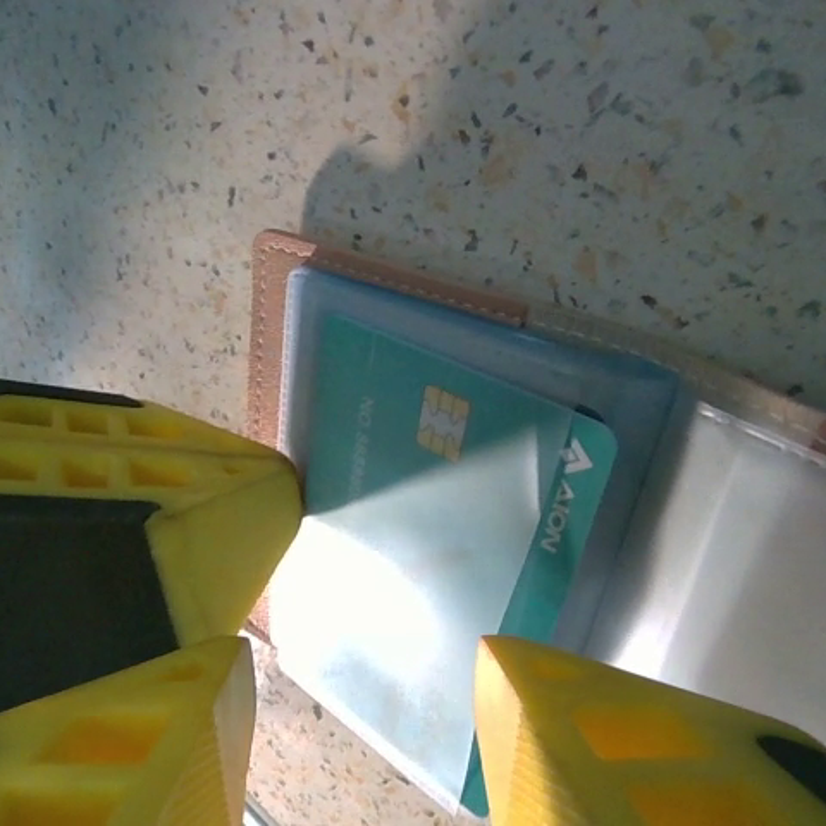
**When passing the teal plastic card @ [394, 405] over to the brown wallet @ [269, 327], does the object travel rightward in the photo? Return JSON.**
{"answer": "no"}

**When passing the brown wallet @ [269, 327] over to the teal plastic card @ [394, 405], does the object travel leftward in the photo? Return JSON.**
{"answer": "no"}

